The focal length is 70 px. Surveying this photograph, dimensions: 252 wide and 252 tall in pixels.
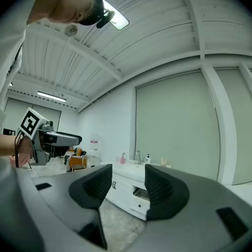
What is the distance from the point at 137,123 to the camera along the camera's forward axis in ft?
5.445

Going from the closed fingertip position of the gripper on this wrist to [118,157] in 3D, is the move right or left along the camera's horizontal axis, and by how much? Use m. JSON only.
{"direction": "left", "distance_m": 0.146}

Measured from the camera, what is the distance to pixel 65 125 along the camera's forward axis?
364.5 centimetres

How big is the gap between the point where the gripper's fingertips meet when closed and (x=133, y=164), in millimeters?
1307

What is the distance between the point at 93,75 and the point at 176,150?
274.3 cm

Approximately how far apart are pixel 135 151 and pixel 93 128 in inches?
70.98

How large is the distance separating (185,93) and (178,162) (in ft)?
4.158

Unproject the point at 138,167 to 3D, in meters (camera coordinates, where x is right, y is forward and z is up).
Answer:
(0.202, 1.110, -0.668)

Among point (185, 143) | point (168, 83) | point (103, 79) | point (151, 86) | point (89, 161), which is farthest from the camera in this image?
point (103, 79)

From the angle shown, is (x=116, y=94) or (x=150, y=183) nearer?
(x=150, y=183)

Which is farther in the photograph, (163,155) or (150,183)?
(163,155)

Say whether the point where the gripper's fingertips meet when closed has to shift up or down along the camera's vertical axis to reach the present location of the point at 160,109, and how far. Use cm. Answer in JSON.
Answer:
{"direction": "up", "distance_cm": 39.6}

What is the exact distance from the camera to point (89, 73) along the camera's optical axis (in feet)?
5.818

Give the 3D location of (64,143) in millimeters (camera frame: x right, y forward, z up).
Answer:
(-173, 174, -49)

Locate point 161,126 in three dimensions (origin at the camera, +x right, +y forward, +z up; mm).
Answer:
(675, 1326, -14)

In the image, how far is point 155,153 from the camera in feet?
4.267

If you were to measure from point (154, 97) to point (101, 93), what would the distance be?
1.778 meters

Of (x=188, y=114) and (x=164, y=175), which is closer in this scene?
(x=164, y=175)

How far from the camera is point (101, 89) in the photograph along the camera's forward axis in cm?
243.5

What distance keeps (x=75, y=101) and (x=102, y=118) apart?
7.532ft

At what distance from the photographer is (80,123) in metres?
3.723

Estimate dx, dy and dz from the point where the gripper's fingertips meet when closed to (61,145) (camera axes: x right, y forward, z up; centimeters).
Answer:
(-17.8, 6.5, -0.3)

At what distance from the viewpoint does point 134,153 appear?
62.34 inches

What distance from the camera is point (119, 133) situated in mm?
1735

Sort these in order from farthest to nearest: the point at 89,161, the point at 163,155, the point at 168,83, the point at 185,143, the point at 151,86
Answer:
1. the point at 89,161
2. the point at 151,86
3. the point at 168,83
4. the point at 163,155
5. the point at 185,143

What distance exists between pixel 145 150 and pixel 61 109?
4.881 m

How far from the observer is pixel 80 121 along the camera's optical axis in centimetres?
388.8
